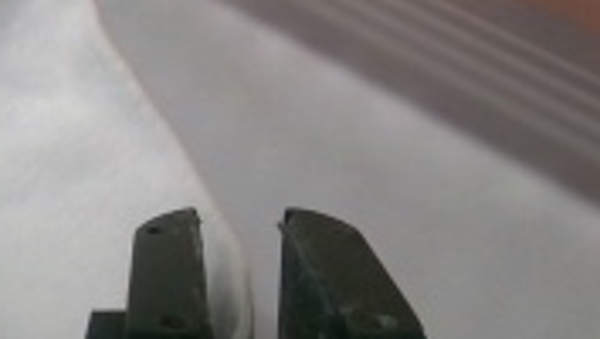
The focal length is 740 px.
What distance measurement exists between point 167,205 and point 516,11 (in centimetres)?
8.5

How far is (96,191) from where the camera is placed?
0.136 meters

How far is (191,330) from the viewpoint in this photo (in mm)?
74

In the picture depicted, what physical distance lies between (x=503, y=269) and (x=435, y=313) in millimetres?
15

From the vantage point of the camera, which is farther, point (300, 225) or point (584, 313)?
point (584, 313)

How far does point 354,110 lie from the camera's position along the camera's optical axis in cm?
16.1

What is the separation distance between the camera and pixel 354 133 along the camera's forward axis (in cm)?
16.0

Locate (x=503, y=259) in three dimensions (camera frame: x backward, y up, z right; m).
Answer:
(-0.148, -0.018, 0.038)

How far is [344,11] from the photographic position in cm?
16.9

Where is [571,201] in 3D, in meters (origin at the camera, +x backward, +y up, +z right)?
(-0.151, -0.007, 0.051)

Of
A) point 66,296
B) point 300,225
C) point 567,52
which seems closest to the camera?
point 300,225

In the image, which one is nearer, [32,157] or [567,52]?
[32,157]

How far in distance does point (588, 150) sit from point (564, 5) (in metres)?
0.028

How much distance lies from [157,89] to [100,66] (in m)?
0.031

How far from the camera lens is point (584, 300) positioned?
0.144 metres

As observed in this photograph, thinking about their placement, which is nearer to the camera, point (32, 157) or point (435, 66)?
point (32, 157)

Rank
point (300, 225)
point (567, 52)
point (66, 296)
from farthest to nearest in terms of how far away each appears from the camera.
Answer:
1. point (567, 52)
2. point (66, 296)
3. point (300, 225)

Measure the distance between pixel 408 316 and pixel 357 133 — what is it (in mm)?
82

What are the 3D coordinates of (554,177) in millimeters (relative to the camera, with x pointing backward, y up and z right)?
(-152, -2, 48)

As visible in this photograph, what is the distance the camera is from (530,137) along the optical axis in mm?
156

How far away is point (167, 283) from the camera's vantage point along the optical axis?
0.274 ft

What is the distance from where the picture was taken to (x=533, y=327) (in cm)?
14.3

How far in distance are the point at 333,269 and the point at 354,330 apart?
0.046 ft
